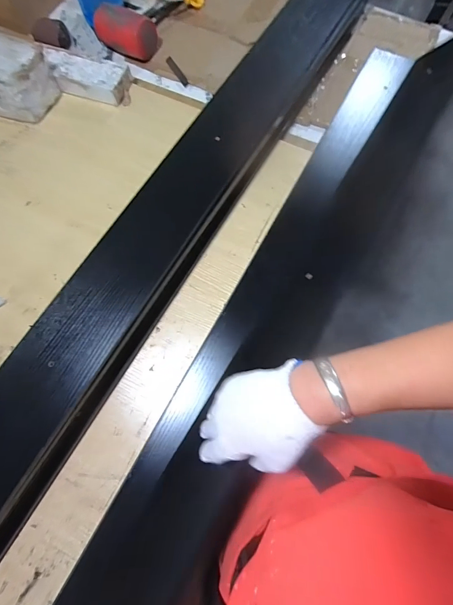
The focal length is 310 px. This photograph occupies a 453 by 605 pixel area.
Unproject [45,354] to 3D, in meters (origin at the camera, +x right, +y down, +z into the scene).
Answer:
(-0.248, 0.071, 0.426)

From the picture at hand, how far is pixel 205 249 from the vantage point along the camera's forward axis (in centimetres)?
55.3

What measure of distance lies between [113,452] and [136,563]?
5.52 inches

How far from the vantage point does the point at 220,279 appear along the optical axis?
54.5 centimetres

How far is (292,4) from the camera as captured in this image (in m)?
0.662

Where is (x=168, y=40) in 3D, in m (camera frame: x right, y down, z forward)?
(-0.139, -0.626, 0.746)

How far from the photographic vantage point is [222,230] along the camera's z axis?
0.565 meters

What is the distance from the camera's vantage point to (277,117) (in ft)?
1.953

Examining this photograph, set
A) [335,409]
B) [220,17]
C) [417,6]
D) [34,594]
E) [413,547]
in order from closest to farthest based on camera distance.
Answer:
[413,547]
[335,409]
[34,594]
[220,17]
[417,6]

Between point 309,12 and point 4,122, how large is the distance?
668 millimetres

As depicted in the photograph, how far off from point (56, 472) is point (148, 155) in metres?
0.594

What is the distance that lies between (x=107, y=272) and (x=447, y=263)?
5.181 ft

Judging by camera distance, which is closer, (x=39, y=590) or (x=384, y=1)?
(x=39, y=590)

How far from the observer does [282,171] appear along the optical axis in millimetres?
610

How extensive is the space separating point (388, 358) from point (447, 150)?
2191 millimetres

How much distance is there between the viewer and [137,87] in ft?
2.261

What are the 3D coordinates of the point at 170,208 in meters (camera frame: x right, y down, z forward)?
(-0.093, -0.156, 0.519)

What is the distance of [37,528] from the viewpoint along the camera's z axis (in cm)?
42.8

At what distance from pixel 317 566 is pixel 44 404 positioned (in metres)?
0.371

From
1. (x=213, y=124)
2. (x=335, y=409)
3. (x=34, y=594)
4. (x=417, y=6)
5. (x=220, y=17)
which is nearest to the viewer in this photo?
(x=335, y=409)

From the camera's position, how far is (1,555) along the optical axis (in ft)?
1.376

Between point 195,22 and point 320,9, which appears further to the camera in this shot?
point 195,22

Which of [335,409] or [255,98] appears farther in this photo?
[255,98]
